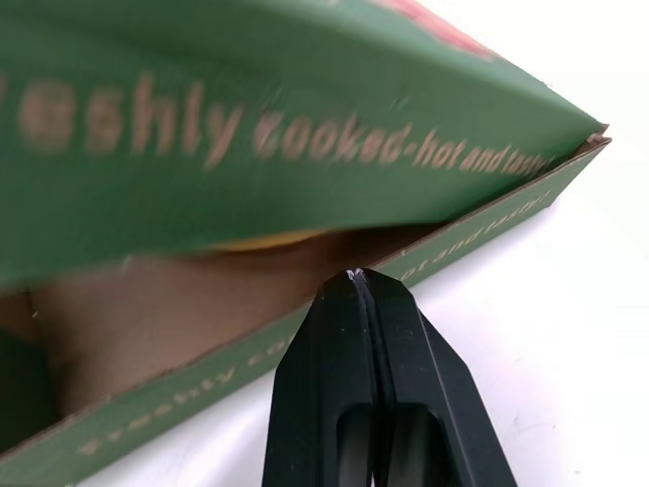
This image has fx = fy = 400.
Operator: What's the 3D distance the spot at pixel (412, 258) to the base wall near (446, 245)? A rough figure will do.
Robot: 0.02 m
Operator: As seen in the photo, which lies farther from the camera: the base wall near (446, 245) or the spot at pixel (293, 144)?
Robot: the base wall near (446, 245)
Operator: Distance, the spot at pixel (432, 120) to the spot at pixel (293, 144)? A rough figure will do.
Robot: 0.03 m
